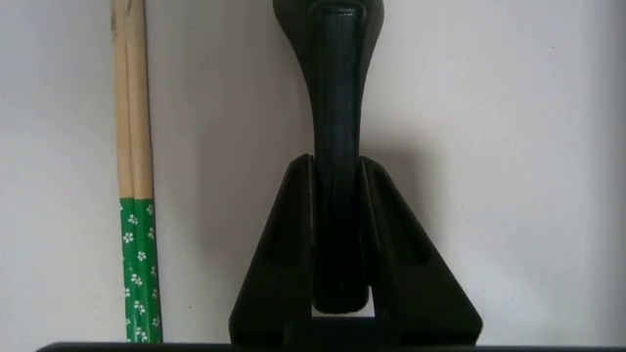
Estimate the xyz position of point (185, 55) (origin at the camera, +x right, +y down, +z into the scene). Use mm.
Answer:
(-56, -54, 143)

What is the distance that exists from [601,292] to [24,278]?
271mm

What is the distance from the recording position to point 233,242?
5.90 inches

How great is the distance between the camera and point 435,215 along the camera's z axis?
0.147 m

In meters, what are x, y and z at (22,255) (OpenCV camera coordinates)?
(-0.135, 0.037, 0.148)

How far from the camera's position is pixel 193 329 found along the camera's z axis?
15.1cm

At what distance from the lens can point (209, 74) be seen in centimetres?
14.3

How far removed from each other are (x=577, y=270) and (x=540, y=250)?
2.0 centimetres

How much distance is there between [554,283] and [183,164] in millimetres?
184

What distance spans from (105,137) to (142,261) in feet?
0.202

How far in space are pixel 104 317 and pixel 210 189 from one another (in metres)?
0.079

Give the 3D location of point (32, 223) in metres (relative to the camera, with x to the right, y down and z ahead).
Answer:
(-0.129, 0.022, 0.147)

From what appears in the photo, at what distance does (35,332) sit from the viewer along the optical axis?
15.0cm

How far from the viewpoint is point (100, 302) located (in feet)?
0.488

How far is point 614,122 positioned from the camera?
14.3cm

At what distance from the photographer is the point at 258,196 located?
0.492 feet

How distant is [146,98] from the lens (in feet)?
0.484

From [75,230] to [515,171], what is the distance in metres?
0.208
